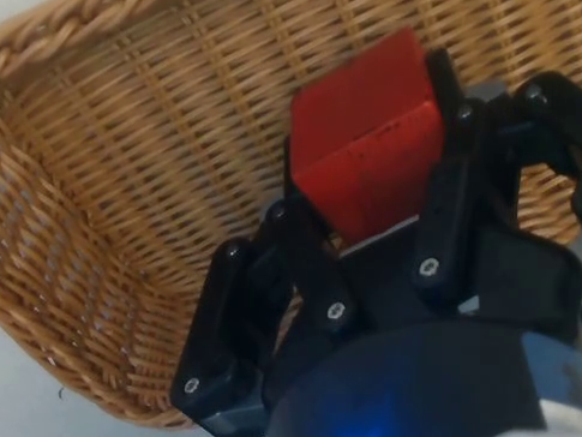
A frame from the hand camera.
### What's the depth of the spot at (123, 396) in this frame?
about 0.319 meters

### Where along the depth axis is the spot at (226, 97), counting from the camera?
about 0.287 meters

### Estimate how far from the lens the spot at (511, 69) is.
about 0.285 meters

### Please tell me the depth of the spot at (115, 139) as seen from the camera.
about 0.295 meters

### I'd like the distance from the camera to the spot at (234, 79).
about 0.282 meters

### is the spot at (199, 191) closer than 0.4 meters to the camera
yes

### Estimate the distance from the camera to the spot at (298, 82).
about 0.283 meters

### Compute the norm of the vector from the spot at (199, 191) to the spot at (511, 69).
about 0.135 meters

